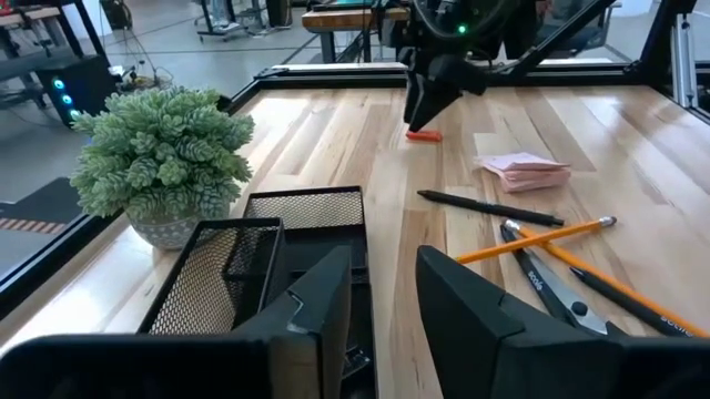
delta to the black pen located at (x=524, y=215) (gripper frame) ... Right 15.3 cm; down 7.7 cm; forward 23.1 cm
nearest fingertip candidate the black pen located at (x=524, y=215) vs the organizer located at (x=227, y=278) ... The organizer
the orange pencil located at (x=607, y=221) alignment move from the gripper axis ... Right 22.4 cm; down 7.5 cm
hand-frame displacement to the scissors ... Right 14.2 cm; down 10.5 cm; forward 12.0 cm
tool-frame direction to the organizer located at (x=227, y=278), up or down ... Down
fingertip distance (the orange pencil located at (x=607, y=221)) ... 31.7 cm
